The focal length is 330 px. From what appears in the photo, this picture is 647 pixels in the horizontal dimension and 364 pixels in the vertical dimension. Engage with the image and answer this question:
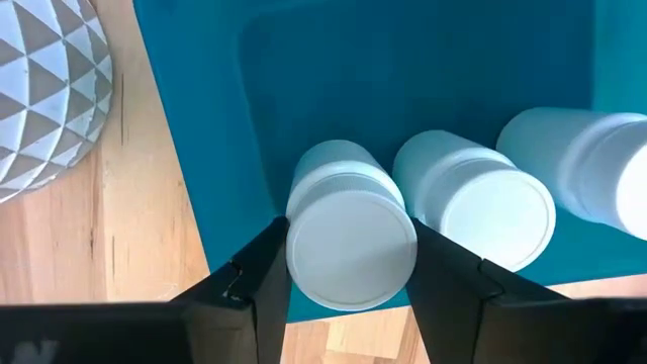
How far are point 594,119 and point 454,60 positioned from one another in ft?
0.21

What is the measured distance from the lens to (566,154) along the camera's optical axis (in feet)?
0.37

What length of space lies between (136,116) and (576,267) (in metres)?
0.24

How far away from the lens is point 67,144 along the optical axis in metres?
0.14

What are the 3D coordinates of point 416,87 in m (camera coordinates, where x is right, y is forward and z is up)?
(0.046, 0.159, 0.045)

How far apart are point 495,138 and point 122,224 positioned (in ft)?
0.67

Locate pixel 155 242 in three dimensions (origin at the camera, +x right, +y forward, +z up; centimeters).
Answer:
(-9.3, 18.3, -3.5)

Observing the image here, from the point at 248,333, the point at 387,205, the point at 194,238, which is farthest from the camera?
the point at 194,238

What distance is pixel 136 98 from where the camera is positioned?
0.538 feet

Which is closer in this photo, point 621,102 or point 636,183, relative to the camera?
point 636,183

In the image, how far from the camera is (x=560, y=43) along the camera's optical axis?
0.498 ft

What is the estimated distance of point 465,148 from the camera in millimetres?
114

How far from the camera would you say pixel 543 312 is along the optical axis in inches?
1.84

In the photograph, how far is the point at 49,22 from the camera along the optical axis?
0.387 feet

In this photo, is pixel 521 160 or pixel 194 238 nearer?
pixel 521 160

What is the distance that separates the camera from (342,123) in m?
0.16

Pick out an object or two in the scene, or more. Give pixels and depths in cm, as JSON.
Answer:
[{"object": "teal-blue rectangular basket", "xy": [405, 82], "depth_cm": 15.9}]

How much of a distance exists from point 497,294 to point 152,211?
17.3cm
